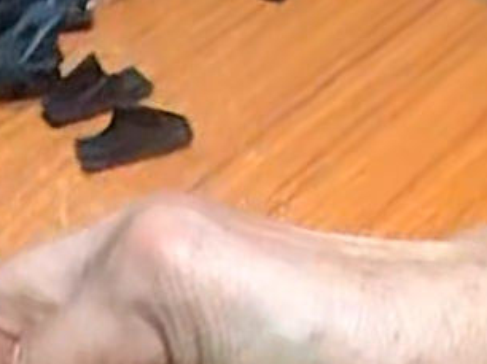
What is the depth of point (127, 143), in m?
0.395
